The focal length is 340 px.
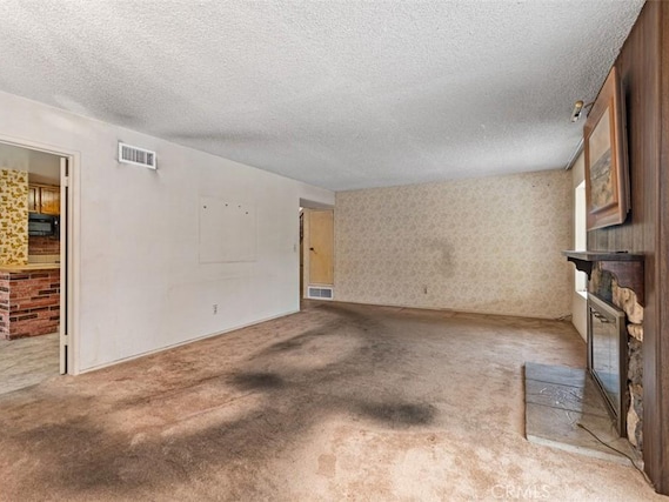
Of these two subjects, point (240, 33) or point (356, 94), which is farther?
point (356, 94)

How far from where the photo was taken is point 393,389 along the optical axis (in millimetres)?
2772

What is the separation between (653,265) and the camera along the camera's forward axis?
5.48 ft

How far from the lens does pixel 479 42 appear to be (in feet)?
6.79

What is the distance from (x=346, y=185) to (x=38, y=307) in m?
5.27

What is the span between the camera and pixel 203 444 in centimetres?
197

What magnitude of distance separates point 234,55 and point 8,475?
8.74 feet

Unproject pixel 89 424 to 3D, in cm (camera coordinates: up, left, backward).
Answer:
(-114, 161, -216)

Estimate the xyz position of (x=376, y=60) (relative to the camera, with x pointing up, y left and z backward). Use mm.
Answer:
(1265, -278, -2242)

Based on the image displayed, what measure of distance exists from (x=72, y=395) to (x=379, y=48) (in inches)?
134

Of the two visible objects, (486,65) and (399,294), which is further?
(399,294)

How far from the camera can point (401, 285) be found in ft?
22.5

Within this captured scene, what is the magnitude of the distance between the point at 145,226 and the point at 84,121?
1123 mm

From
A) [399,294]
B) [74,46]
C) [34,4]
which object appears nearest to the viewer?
[34,4]

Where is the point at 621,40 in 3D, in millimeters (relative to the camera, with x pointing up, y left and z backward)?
(1285, -1747, -2107)

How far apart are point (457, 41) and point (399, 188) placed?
4.85 meters

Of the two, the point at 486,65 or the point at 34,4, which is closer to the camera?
the point at 34,4

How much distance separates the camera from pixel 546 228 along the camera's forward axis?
5653 millimetres

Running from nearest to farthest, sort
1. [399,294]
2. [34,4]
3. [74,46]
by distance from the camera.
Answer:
[34,4], [74,46], [399,294]

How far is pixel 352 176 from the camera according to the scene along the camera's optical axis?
235 inches

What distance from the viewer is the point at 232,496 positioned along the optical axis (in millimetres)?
1556

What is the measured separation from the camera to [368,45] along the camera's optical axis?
207 cm

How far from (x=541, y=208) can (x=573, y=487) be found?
16.3 ft
